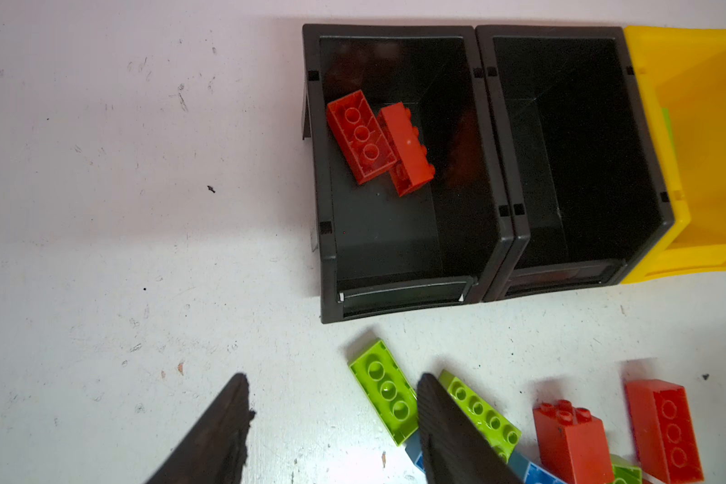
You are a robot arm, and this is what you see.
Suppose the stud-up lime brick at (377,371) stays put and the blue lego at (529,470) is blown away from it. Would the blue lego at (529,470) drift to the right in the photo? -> yes
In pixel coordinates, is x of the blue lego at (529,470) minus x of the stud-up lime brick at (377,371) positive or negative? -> positive
